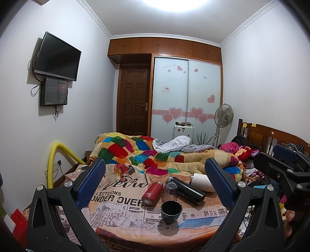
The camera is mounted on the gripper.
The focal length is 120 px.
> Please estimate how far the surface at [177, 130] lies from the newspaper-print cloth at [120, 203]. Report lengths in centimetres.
179.1 cm
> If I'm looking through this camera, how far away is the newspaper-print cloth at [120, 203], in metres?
0.422 m
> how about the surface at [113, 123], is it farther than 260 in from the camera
no
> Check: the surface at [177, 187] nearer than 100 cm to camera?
yes
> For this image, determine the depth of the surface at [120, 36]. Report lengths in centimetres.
208.9 cm
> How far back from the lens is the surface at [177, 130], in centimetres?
211.0 cm
